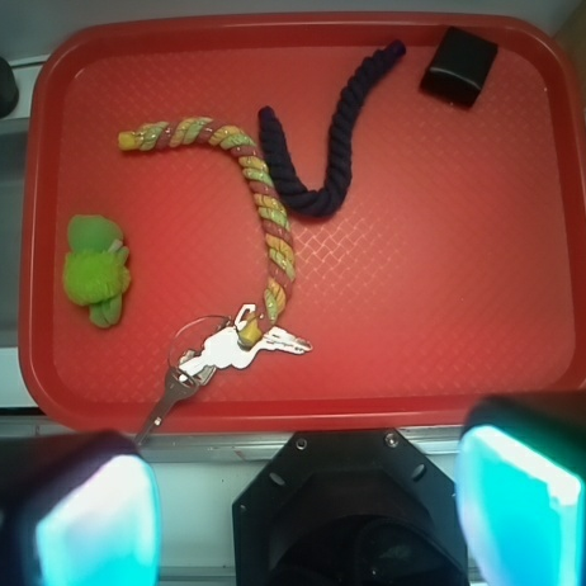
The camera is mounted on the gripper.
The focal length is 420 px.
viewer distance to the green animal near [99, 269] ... 28.7 centimeters
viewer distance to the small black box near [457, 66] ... 30.1 centimeters
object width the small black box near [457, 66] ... 4.3 centimeters
